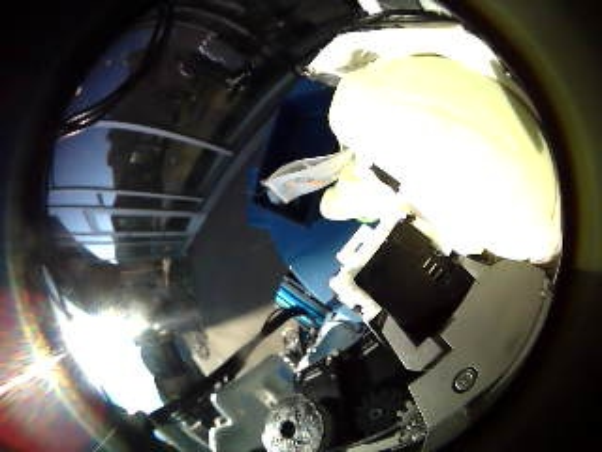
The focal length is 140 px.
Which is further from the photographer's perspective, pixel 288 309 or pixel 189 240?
pixel 189 240

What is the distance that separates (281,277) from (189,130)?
2041 mm

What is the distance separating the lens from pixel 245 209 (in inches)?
72.60

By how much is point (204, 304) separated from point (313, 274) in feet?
13.129

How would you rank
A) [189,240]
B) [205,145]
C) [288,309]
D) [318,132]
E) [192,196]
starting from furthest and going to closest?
[189,240] → [192,196] → [205,145] → [318,132] → [288,309]

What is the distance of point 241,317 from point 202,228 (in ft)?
6.597

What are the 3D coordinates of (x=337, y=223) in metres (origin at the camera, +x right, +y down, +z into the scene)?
(0.106, 0.003, 0.400)

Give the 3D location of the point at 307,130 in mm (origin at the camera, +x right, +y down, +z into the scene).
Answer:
(25, -318, 449)

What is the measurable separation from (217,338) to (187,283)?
1895 mm

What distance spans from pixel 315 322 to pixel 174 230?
359.5 cm

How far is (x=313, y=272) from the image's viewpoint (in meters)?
0.443

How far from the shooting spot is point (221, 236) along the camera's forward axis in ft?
7.293

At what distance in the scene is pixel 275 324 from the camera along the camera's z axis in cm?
28.6

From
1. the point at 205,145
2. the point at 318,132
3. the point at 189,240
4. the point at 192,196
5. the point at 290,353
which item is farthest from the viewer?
the point at 189,240

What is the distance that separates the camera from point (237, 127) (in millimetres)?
1558

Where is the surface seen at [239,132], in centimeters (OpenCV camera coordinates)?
(-79.5, -117.5, 161.0)

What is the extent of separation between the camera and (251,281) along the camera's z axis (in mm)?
1764

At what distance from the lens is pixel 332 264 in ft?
1.340

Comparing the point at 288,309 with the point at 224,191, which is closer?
the point at 288,309

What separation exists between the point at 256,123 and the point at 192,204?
2.011 metres

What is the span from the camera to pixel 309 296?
504mm

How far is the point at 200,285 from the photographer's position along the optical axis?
295.6 centimetres

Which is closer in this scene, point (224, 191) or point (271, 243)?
point (271, 243)
